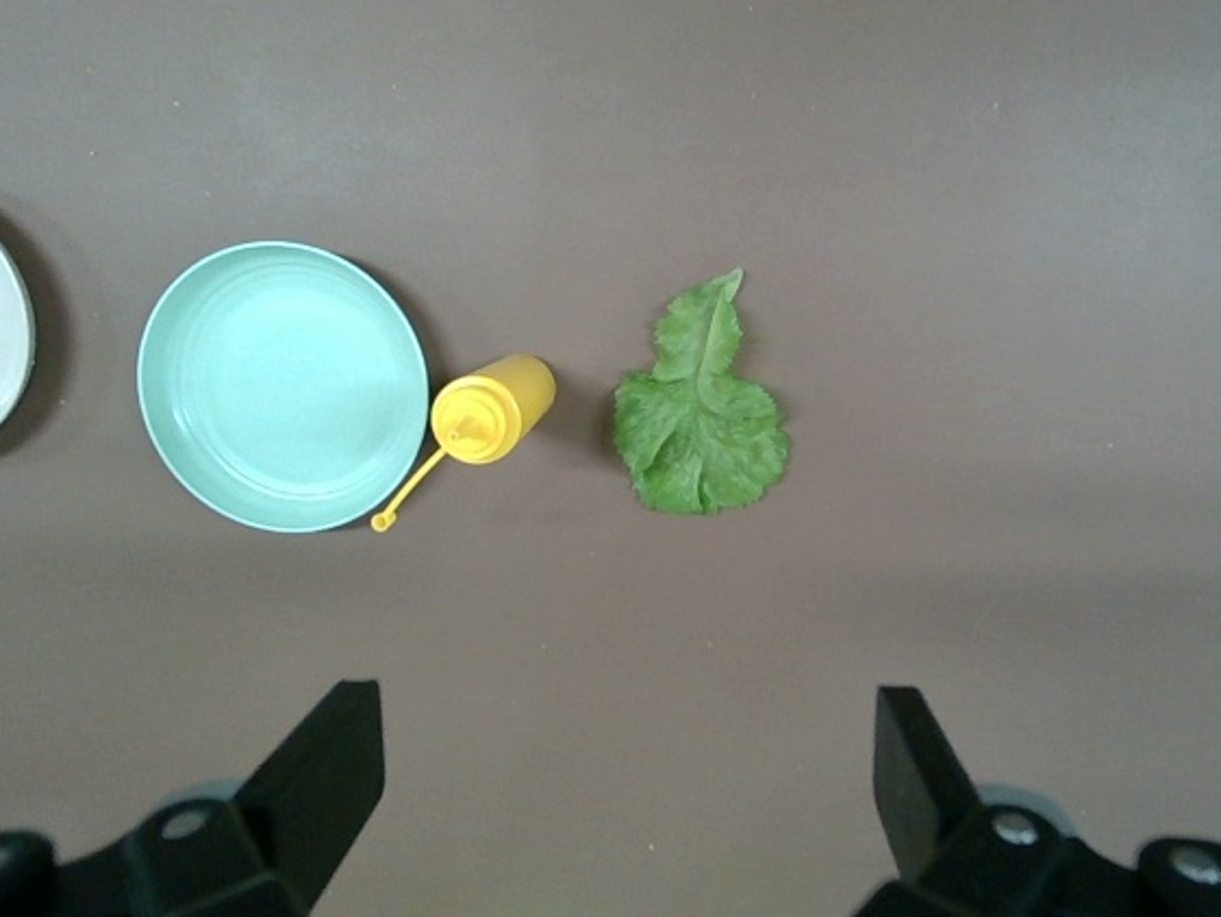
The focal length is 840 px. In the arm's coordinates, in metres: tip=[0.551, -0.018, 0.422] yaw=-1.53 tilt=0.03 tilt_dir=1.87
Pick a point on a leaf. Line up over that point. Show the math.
Leaf: at (702, 444)
Where the gripper would land: (687, 412)
Error right in the picture ~ 0.010 m
Error up in the picture ~ -0.022 m
Picture right, in the arm's axes = (cos(yaw), sin(yaw)) = (cos(-1.53), sin(-1.53)) = (0.041, -0.999)
Picture up, in the arm's axes = (-sin(yaw), cos(yaw)) = (0.999, 0.041)
Move = error right * picture right + error up * picture up = 0.010 * (0.041, -0.999) + (-0.022) * (0.999, 0.041) = (-0.022, -0.011) m
New position = tip + move = (0.551, -0.018) + (-0.022, -0.011) = (0.529, -0.029) m
Distance to move = sqrt((-0.022)**2 + (-0.011)**2) = 0.025 m
Already lined up (within 0.02 m)? 0.025 >= 0.02, so no
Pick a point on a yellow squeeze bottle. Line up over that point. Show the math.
Yellow squeeze bottle: at (492, 407)
Where the gripper would land: (687, 412)
Error right in the picture ~ -0.097 m
Error up in the picture ~ 0.023 m
Picture right, in the arm's axes = (cos(yaw), sin(yaw)) = (cos(-1.53), sin(-1.53)) = (0.041, -0.999)
Picture up, in the arm's axes = (-sin(yaw), cos(yaw)) = (0.999, 0.041)
Move = error right * picture right + error up * picture up = -0.097 * (0.041, -0.999) + 0.023 * (0.999, 0.041) = (0.019, 0.098) m
New position = tip + move = (0.551, -0.018) + (0.019, 0.098) = (0.570, 0.080) m
Distance to move = sqrt(0.019**2 + 0.098**2) = 0.100 m
Already lined up (within 0.02 m)? 0.100 >= 0.02, so no
